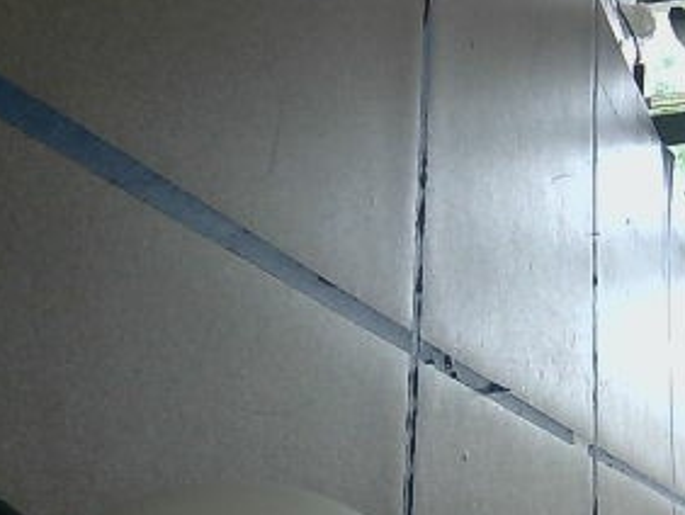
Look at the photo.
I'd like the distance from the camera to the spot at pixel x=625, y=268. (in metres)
1.006
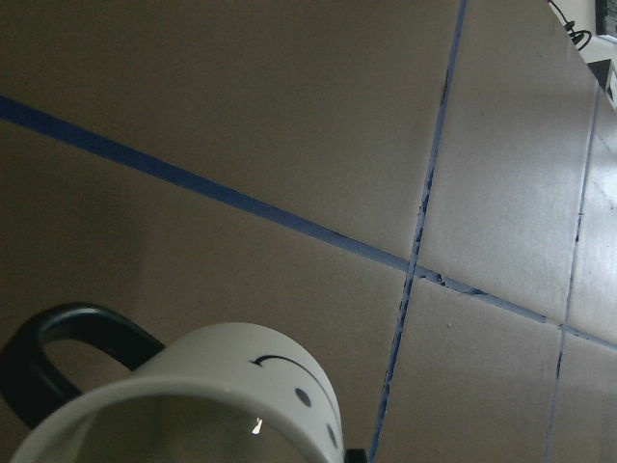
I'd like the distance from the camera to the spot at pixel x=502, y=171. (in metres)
0.509
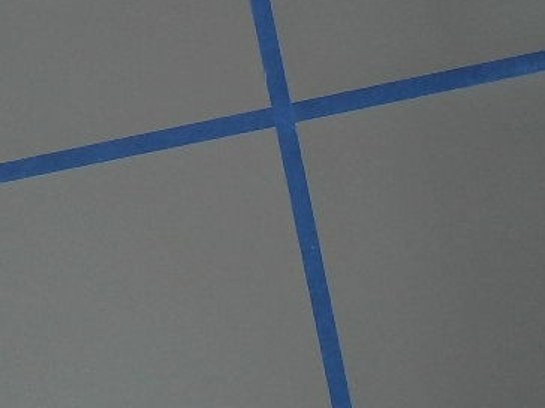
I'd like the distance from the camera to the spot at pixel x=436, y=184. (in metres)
0.349
